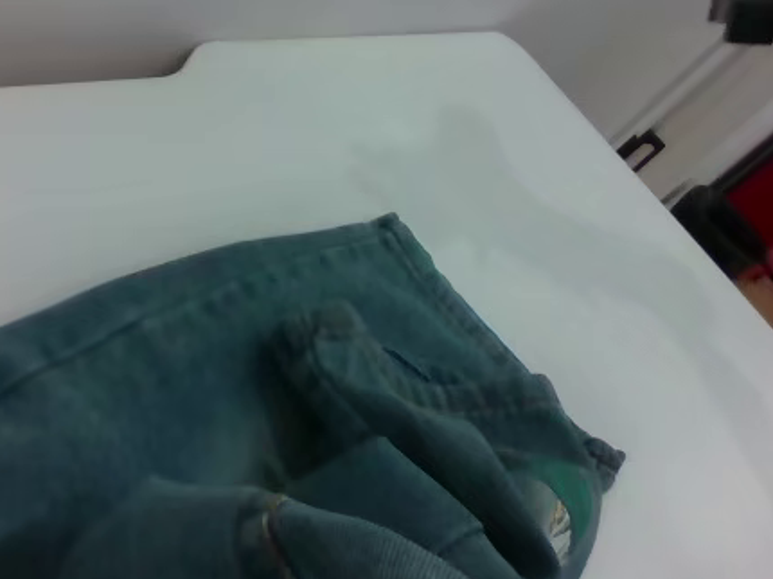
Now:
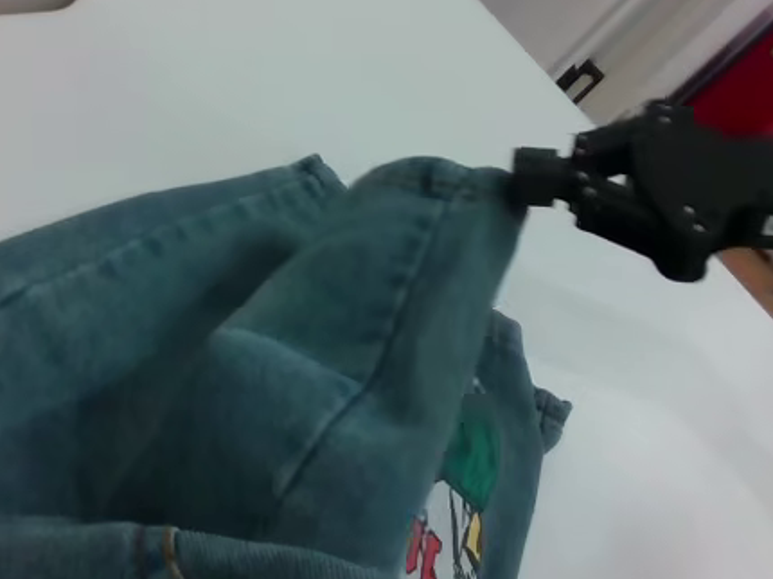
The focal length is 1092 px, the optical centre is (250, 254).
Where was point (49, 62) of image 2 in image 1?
[158, 121]
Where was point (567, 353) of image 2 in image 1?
[624, 408]
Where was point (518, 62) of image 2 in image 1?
[583, 133]
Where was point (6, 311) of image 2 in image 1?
[123, 337]
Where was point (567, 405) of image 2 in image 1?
[621, 455]
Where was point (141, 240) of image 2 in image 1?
[238, 282]
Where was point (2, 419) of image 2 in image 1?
[120, 430]
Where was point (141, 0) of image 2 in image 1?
[238, 68]
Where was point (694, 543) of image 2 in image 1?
out of view
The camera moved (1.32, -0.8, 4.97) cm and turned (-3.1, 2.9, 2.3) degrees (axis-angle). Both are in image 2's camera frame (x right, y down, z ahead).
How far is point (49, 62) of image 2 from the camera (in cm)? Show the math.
Match in image 1: (158, 121)
Lens distortion: small
With the camera's turn undone = (158, 121) rotated by (3.1, -2.9, -2.3) degrees = (95, 65)
Shift in x = 95 - 49 = 46 px
Pixels from centre = 95 - 250 = -155 px
Depth = (focal length * move right - pixels from centre * move ahead) / shift = (1092 * 1.32 - (-155) * 4.97) / 46 = (1441.44 - (-770.35)) / 46 = 2211.79 / 46 = 48.1 cm
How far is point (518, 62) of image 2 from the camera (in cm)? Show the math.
Match in image 1: (583, 133)
Lens distortion: small
With the camera's turn undone = (583, 133) rotated by (3.1, -2.9, -2.3) degrees = (520, 63)
Shift in x = 520 - 518 = 2 px, too small to triangulate
Depth: about 80.6 cm
